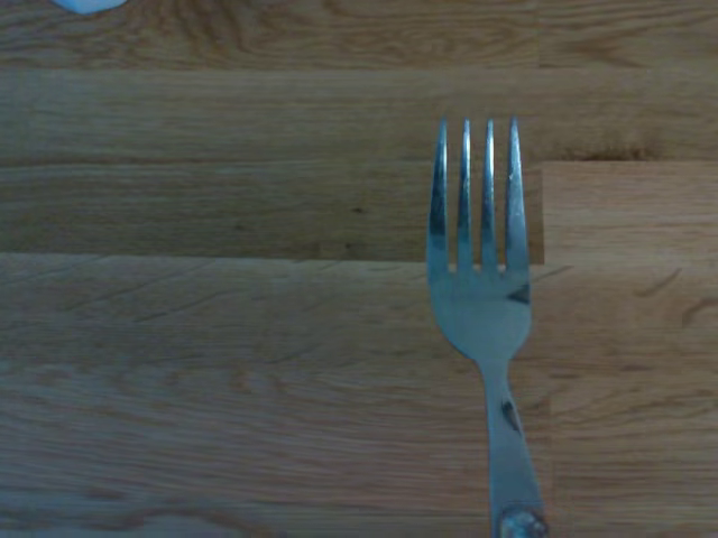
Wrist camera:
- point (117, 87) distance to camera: 0.339 m.
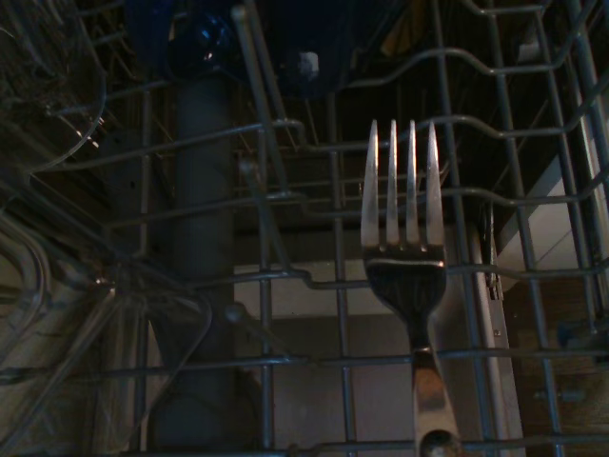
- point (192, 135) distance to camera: 0.249 m.
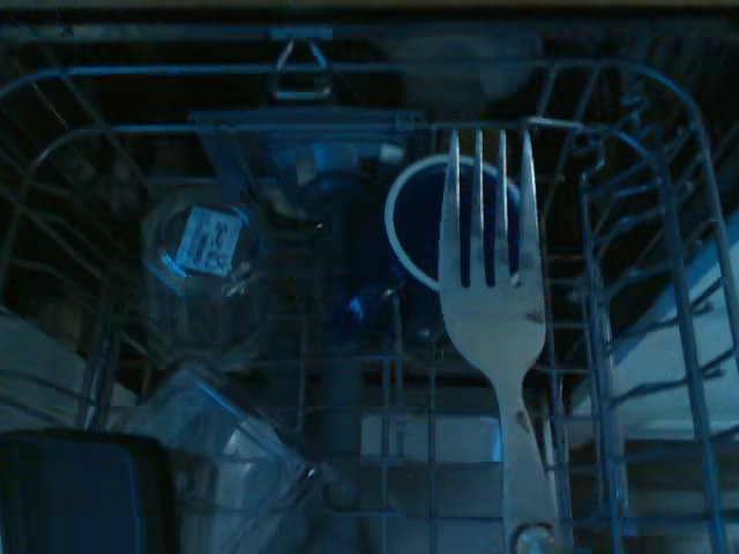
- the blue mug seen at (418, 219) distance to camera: 0.393 m.
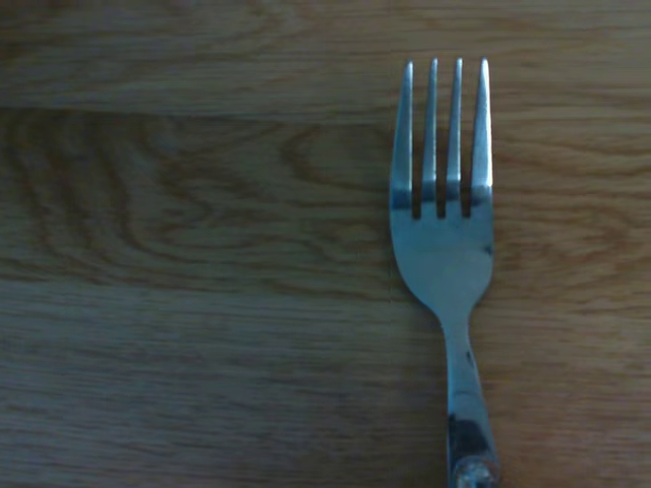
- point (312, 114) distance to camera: 0.178 m.
